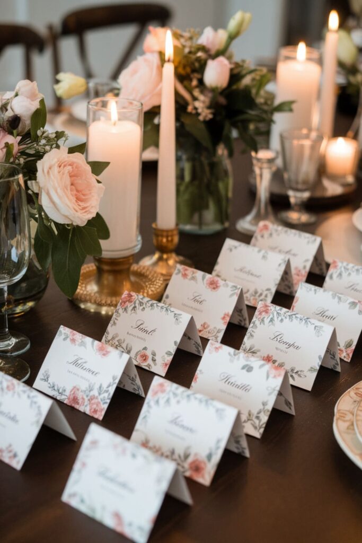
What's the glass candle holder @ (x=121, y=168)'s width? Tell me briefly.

Something like 0.06 meters.

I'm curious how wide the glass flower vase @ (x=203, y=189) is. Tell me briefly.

Just about 0.07 meters.

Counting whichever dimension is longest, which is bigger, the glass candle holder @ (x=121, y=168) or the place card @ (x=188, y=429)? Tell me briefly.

The glass candle holder, I'd say.

